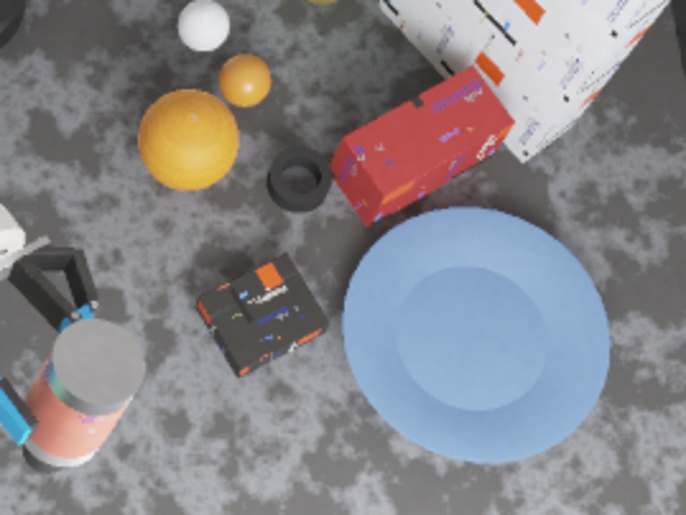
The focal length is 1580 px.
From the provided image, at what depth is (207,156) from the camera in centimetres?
123.4

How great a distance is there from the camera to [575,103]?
4.187 ft

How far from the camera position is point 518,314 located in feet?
4.273

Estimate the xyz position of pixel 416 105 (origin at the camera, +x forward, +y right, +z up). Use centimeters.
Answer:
(127.9, 5.6, 11.9)

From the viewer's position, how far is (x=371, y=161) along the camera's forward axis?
4.117 feet

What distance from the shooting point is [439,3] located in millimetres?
1303

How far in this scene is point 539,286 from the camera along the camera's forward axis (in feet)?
4.297

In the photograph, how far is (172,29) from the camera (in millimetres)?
1339

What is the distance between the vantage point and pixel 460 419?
1.259 metres

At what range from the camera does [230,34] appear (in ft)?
4.421
